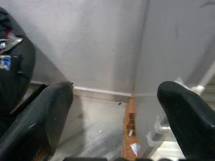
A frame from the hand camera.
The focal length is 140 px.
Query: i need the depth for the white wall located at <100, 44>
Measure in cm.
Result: 69.2 cm.
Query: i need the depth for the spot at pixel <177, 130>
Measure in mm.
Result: 81 mm.
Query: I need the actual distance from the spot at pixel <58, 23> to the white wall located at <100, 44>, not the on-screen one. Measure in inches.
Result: 8.6 in.
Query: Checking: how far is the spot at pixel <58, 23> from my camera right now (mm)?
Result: 649 mm.
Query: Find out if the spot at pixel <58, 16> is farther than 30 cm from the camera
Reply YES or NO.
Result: YES.
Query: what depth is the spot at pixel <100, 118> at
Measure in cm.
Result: 89.1 cm.
